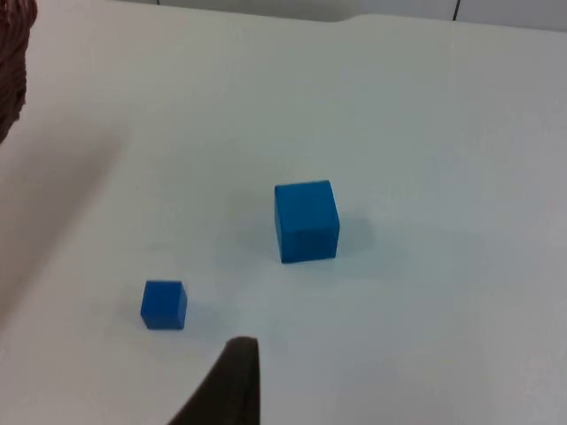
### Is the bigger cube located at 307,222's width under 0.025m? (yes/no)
No.

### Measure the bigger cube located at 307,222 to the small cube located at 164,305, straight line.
0.131m.

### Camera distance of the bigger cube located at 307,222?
0.441m.

